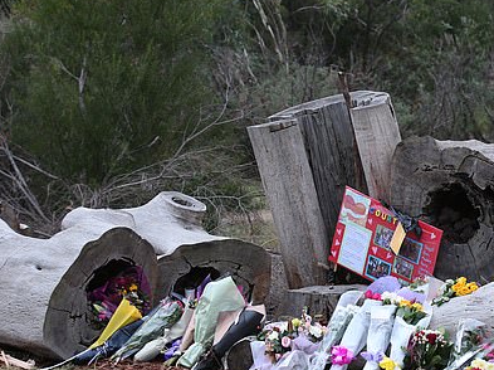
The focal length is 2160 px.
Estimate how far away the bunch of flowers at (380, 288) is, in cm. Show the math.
Edge pixels: (364, 295), (399, 281)
True size ≈ 22.8 cm
Size in pixels = √((399 - 364)² + (295 - 281)²) = 38 px
Distance from the camera = focal length · true size / size in pixels = 2160 · 22.8 / 38 = 1296.0 cm
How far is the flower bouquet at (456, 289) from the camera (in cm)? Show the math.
Edge pixels: (432, 303), (480, 285)
True size ≈ 29.0 cm
Size in pixels = √((480 - 432)² + (303 - 285)²) = 51 px
Distance from the camera = focal length · true size / size in pixels = 2160 · 29.0 / 51 = 1228.2 cm
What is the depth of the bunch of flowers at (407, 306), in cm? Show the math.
Edge pixels: (383, 292), (417, 323)
True size ≈ 25.0 cm
Size in pixels = √((417 - 383)² + (323 - 292)²) = 46 px
Distance from the camera = focal length · true size / size in pixels = 2160 · 25.0 / 46 = 1173.9 cm
